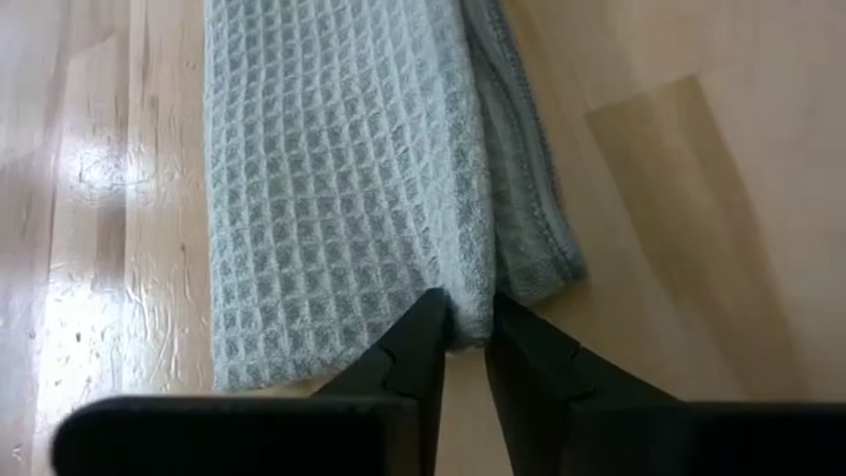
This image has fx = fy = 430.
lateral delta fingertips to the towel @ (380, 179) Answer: 0.024 m to the left, more or less.
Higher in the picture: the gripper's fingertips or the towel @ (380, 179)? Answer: The towel @ (380, 179) is higher in the picture.
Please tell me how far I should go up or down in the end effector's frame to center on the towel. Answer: Estimate: 0.029 m up.
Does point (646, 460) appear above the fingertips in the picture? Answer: No.
